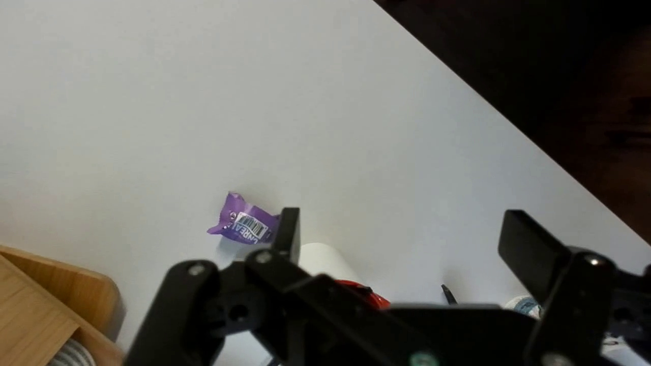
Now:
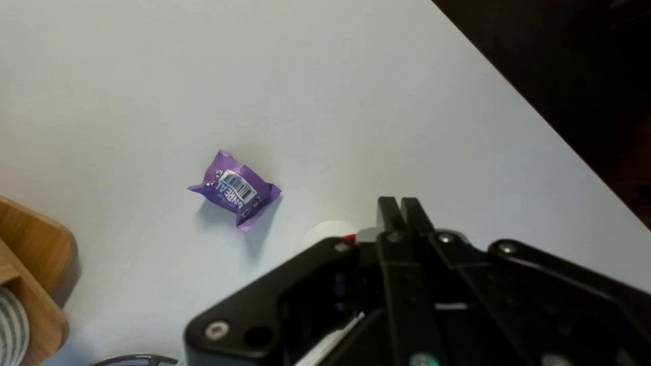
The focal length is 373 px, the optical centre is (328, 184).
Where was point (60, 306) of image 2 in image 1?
[113, 339]
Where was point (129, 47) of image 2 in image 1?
[134, 111]
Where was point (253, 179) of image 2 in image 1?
[263, 217]
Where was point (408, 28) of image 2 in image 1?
[385, 58]
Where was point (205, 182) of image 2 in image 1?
[222, 224]
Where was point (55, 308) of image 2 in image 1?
[112, 345]
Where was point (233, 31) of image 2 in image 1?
[226, 83]
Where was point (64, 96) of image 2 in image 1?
[83, 164]
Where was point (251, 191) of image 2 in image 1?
[263, 227]
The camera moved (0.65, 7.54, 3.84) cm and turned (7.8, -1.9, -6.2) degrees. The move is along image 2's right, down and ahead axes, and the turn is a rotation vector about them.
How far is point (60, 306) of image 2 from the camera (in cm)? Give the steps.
Match in image 1: (113, 339)
Lens distortion: small
Corrected for the turn = (113, 339) rotated by (-7.8, 1.9, 6.2) degrees = (97, 373)
Shift in y = 373 - 306 = 67 px
Pixels from centre = 373 - 184 = 189 px
Depth = (focal length * move down - pixels from centre * move ahead) / shift = (373 * 7.54 - 189 * 3.84) / 67 = (2812.42 - 725.76) / 67 = 2086.66 / 67 = 31.1 cm
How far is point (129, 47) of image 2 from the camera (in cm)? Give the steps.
Match in image 1: (134, 111)
Lens distortion: small
Corrected for the turn = (134, 111) rotated by (-7.8, 1.9, 6.2) degrees = (159, 144)
Shift in y = 144 - 47 = 97 px
Pixels from centre = 144 - 184 = -40 px
Depth = (focal length * move down - pixels from centre * move ahead) / shift = (373 * 7.54 - (-40) * 3.84) / 97 = (2812.42 - (-153.6)) / 97 = 2966.02 / 97 = 30.6 cm
